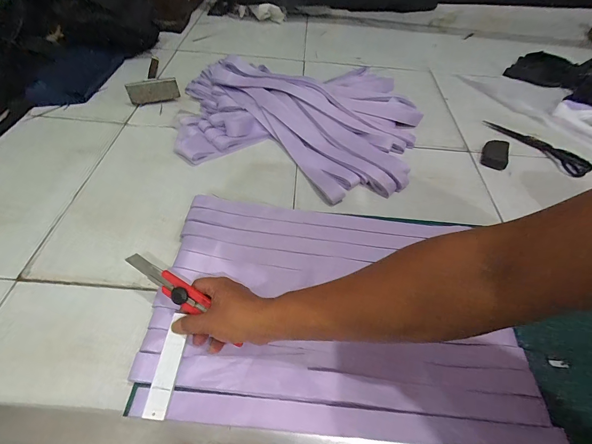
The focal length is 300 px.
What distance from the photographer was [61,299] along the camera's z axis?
1.406ft

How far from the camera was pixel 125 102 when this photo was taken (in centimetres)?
72.5

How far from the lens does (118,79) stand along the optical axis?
78.2 centimetres

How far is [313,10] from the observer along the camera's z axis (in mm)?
1118

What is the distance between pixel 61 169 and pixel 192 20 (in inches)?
30.70

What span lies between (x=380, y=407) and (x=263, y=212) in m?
0.33

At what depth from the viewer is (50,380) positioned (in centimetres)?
36.7

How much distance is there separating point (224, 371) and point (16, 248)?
14.96 inches

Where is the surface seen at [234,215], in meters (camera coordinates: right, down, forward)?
(-0.106, -0.011, 0.521)

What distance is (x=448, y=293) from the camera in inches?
10.46

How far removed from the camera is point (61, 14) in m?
0.74

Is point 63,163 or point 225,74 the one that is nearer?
point 63,163

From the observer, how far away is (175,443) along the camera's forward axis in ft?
1.08

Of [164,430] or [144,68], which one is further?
[144,68]

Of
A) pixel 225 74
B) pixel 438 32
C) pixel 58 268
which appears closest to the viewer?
pixel 58 268

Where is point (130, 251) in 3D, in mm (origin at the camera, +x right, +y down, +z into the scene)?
(-259, 46, 477)

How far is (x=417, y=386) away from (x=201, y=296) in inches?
11.58

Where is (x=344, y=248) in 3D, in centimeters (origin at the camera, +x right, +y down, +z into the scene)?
(8.1, 4.4, 50.6)

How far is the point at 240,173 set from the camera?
618 millimetres

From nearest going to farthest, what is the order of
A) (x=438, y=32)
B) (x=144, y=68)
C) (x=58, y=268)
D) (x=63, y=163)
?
(x=58, y=268) < (x=63, y=163) < (x=144, y=68) < (x=438, y=32)

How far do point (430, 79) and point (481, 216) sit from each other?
59.2 centimetres

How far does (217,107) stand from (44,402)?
59.9 centimetres
